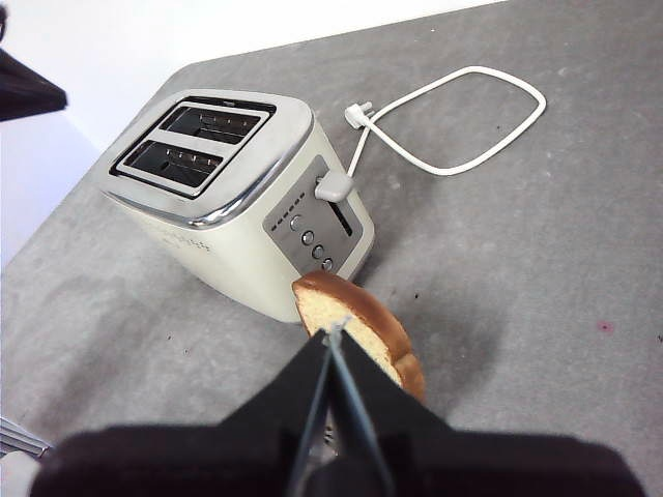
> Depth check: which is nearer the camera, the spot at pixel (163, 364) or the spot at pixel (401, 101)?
the spot at pixel (163, 364)
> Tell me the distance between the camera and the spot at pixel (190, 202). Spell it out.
three hundred seventy-two millimetres
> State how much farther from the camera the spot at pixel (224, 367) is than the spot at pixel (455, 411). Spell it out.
one hundred twenty-five millimetres
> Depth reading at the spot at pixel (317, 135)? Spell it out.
three hundred ninety-five millimetres
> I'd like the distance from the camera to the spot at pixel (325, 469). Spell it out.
ninety-six millimetres
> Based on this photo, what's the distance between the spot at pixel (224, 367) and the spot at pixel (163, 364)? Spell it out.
eighty-eight millimetres
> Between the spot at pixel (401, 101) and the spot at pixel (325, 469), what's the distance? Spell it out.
six hundred sixteen millimetres
